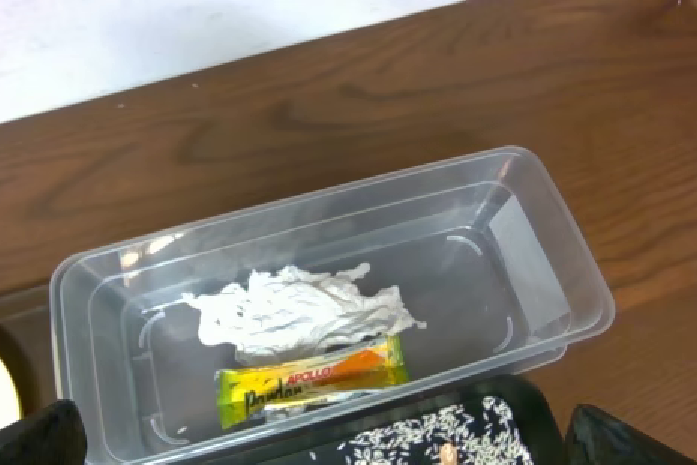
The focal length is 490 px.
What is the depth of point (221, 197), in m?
0.429
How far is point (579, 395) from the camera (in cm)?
36.3
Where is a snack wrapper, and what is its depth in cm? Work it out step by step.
Position in the image: (333, 375)
Endpoints: (217, 400), (401, 358)
Size in the image = √((401 − 217)² + (400 − 358)²) = 189 px
Actual size ≈ 13.3 cm
Depth = focal length × actual size ÷ size in the image = 490 × 13.3 ÷ 189 = 34.5 cm
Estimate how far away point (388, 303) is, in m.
0.360
